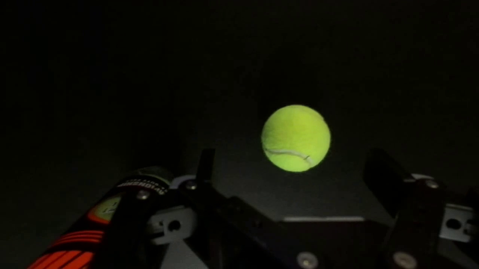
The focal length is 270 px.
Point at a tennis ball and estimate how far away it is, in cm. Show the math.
Position in the image: (295, 135)
Edge pixels: (265, 153), (325, 123)
Size in the image = √((325 - 265)² + (153 - 123)²) = 67 px
True size ≈ 6.5 cm
Depth = focal length × true size / size in the image = 270 × 6.5 / 67 = 26.2 cm
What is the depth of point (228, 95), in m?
0.31
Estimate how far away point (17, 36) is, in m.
0.29
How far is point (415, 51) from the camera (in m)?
0.30
